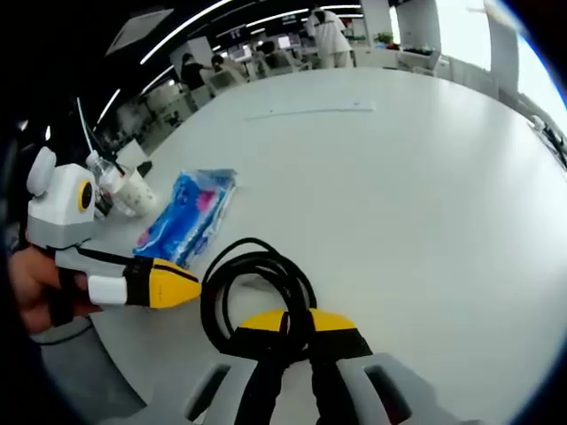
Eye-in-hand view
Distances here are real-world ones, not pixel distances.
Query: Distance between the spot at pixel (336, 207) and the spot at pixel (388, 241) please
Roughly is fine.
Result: about 6 centimetres
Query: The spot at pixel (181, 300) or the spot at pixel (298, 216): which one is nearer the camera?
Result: the spot at pixel (181, 300)
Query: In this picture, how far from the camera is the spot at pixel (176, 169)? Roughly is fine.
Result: about 35 centimetres
